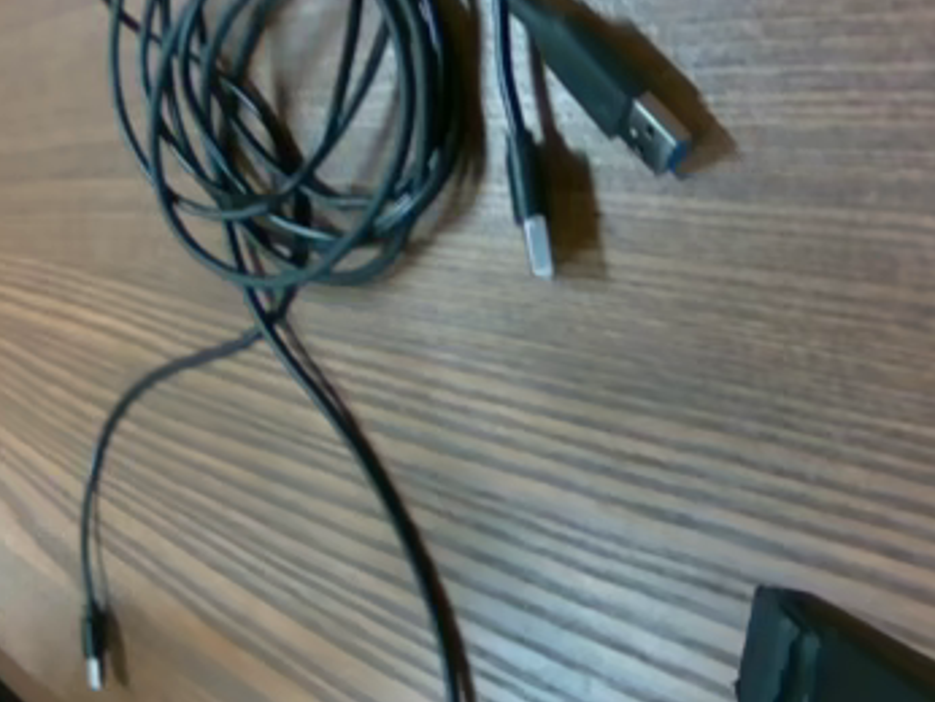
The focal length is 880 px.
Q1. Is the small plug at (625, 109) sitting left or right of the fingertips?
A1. Right.

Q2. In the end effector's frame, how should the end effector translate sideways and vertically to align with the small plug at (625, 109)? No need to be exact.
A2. Right by 6 cm / up by 4 cm.

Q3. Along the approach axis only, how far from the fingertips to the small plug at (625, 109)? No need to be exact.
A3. 10 cm.

